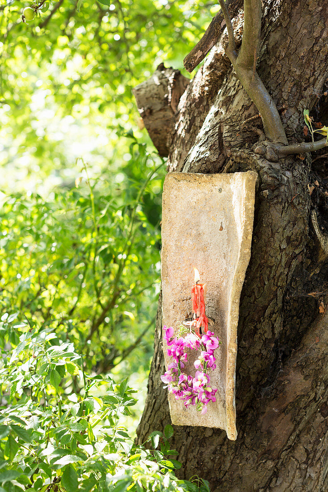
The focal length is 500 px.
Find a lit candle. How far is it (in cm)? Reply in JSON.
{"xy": [199, 304], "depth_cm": 68.0}
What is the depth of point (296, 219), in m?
0.681
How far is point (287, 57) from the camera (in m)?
0.720
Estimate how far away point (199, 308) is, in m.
0.678
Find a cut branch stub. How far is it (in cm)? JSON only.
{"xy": [160, 104], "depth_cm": 99.6}
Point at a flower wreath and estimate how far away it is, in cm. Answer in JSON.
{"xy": [202, 364], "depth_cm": 67.2}
